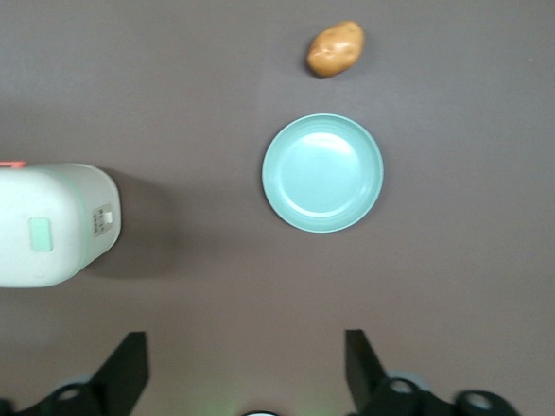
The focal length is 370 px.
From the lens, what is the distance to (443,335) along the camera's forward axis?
0.683 meters

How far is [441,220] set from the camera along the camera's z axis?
0.643m

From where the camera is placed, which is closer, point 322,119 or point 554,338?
point 322,119

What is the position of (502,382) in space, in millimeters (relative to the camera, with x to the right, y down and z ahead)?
(431, 335, 701)

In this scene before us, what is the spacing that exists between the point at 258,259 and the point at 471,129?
16.85 inches

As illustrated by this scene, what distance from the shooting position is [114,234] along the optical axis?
1.987ft

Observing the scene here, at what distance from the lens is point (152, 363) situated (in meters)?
0.694

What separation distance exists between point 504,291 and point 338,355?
0.325 metres

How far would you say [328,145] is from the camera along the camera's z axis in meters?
0.609

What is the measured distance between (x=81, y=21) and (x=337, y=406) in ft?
2.715

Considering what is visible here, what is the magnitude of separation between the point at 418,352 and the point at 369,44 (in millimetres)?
560

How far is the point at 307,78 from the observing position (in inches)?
23.59

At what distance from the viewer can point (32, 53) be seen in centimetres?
59.1

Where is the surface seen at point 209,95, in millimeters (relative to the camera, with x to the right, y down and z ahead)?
(-114, -187, 604)

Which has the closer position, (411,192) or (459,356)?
(411,192)

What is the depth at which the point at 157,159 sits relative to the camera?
2.045 ft

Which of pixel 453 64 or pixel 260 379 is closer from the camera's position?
pixel 453 64

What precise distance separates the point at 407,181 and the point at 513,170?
0.605 feet

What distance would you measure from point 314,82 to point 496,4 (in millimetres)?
315

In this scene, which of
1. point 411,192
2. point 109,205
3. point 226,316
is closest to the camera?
point 109,205

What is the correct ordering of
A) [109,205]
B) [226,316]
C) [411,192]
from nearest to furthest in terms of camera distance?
[109,205]
[411,192]
[226,316]

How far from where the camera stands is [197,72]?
597 mm

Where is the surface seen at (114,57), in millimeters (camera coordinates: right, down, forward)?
(-269, -250, 593)
